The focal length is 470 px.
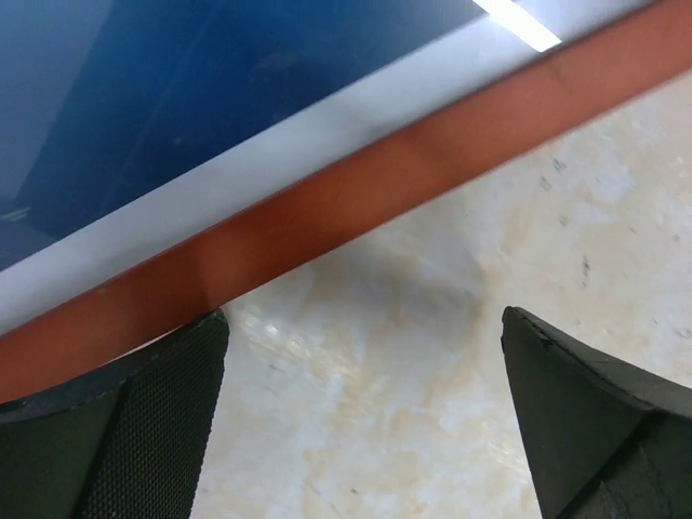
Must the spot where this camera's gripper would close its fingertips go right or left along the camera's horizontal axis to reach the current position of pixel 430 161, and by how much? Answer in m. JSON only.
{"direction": "right", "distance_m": 0.018}

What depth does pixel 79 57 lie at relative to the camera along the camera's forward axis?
0.12 meters

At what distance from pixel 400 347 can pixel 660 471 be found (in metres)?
0.10

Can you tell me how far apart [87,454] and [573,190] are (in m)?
0.15

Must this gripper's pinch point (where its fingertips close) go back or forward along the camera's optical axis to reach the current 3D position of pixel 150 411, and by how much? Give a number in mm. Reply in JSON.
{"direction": "back", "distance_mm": 53}

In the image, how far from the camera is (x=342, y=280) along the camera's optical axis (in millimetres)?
153

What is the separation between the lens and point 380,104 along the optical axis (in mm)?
131

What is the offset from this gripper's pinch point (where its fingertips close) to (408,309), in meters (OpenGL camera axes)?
(0.015, 0.002, -0.010)

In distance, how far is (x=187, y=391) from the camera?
0.377 feet

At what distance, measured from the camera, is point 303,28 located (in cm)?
12.2

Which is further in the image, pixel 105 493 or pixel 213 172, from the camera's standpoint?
pixel 213 172

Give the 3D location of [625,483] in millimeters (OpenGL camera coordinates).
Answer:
(48, -38, -77)

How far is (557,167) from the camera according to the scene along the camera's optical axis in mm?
146

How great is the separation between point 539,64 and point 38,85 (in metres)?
0.13

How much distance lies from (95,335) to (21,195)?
0.147 ft

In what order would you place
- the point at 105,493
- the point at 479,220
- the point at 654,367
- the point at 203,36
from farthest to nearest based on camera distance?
1. the point at 654,367
2. the point at 479,220
3. the point at 203,36
4. the point at 105,493

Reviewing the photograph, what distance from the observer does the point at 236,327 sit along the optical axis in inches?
6.15

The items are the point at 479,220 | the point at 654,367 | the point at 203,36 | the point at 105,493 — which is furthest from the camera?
the point at 654,367

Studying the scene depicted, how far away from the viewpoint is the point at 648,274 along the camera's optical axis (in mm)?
161

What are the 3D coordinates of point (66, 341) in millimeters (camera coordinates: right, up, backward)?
(-84, -24, -142)

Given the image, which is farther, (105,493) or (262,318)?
(262,318)

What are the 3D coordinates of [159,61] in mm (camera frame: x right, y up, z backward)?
(-49, 52, -123)

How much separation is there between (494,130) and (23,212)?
0.14 meters

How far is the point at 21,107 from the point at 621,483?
0.16 metres

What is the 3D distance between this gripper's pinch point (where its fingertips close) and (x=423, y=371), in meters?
0.04

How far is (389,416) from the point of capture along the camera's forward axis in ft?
0.57

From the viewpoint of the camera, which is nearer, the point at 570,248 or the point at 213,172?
the point at 213,172
